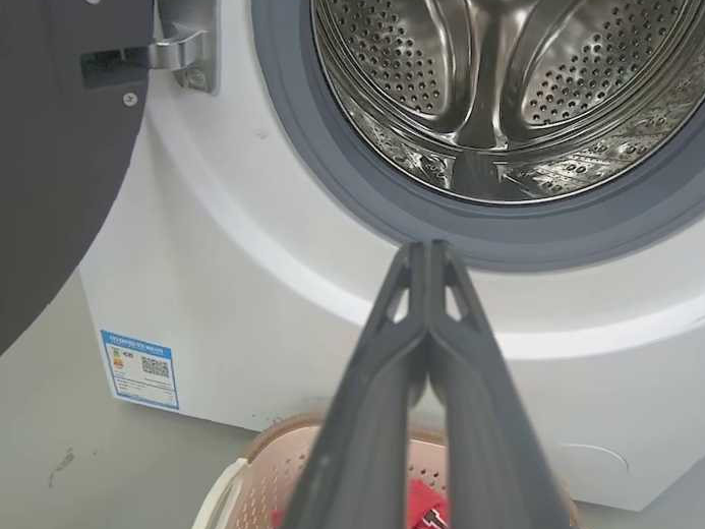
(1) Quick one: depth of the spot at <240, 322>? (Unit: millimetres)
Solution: 469 millimetres
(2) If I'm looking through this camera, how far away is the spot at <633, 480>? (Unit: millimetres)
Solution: 510 millimetres
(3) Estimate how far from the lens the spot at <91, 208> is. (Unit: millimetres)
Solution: 318 millimetres
